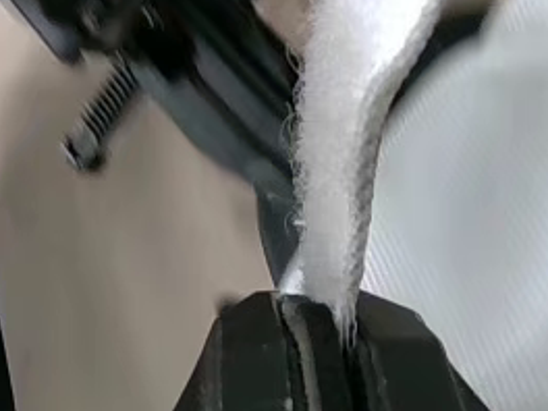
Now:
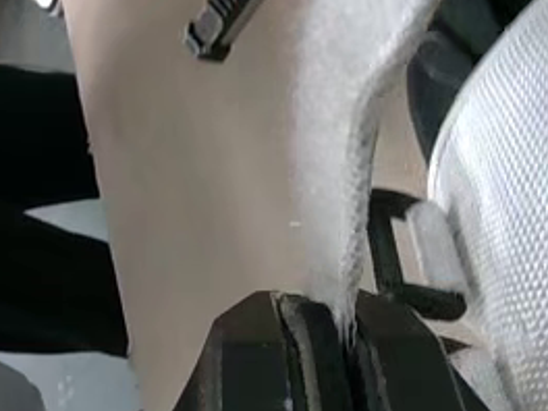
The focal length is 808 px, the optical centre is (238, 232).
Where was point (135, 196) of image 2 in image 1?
[29, 293]
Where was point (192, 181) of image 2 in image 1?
[81, 280]
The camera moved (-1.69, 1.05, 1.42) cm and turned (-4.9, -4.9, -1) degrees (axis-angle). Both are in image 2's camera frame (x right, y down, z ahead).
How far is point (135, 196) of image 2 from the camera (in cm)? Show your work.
Match in image 1: (29, 293)
Lens distortion: small
Corrected for the turn = (29, 293) rotated by (4.9, 4.9, 1) degrees = (101, 220)
Shift in x = 101 - 135 = -34 px
Pixels from centre = 101 - 238 = -137 px
Depth = (focal length * move right - pixels from centre * move ahead) / shift = (808 * (-1.69) - (-137) * 1.42) / (-34) = (-1365.52 - (-194.54)) / (-34) = -1170.98 / (-34) = 34.4 cm
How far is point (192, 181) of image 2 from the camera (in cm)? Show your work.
Match in image 1: (81, 280)
Lens distortion: small
Corrected for the turn = (81, 280) rotated by (4.9, 4.9, 1) degrees = (152, 209)
Shift in x = 152 - 192 = -40 px
Pixels from centre = 152 - 238 = -86 px
Depth = (focal length * move right - pixels from centre * move ahead) / shift = (808 * (-1.69) - (-86) * 1.42) / (-40) = (-1365.52 - (-122.12)) / (-40) = -1243.4 / (-40) = 31.1 cm
